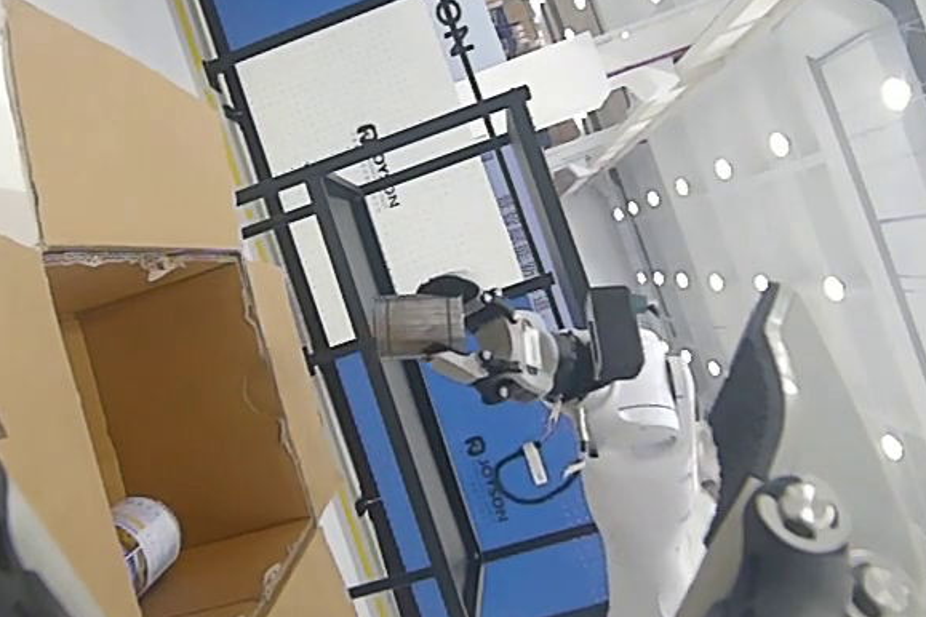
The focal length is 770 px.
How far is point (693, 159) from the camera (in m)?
6.147
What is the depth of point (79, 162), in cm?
38.6
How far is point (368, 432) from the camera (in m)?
3.419
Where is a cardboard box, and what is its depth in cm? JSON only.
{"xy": [122, 355], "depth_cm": 64.4}
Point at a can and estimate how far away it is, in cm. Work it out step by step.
Position in the image: (151, 537)
Edge pixels: (139, 498), (161, 575)
Span in pixels = sqrt((161 - 139)**2 + (575 - 498)**2) = 80 px
Physical span ~ 5.6 cm
Distance = focal length * physical span / span in pixels = 770 * 5.6 / 80 = 53.9 cm
